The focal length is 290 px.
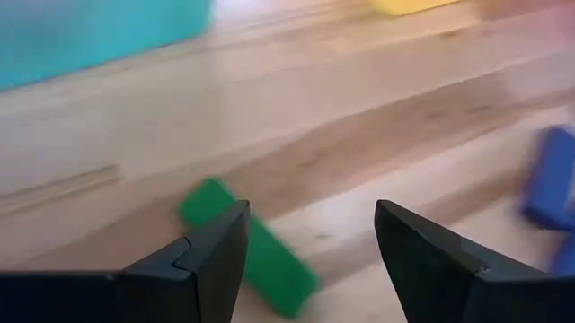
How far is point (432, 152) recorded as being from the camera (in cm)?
19.4

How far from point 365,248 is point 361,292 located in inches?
0.96

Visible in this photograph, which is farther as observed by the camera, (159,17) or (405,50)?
(405,50)

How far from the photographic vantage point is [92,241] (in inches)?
5.61

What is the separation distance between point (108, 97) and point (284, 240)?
128mm

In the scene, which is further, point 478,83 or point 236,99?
point 478,83

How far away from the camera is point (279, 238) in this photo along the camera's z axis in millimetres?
160

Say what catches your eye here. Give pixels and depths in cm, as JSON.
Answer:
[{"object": "green block", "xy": [256, 251], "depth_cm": 15.3}]

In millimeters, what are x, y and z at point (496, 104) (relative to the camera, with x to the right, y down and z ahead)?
(155, -45, 216)

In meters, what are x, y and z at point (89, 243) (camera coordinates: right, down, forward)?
(-0.099, 0.039, 0.142)

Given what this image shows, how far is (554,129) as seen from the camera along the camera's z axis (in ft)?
0.69

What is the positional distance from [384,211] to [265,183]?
0.08 metres

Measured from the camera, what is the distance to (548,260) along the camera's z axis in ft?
0.61

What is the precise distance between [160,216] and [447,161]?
7.14 inches

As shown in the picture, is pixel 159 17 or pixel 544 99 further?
pixel 544 99

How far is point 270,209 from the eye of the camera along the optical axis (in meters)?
0.16

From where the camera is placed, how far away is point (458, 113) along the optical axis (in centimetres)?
20.7

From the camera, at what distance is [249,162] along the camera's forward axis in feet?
0.55
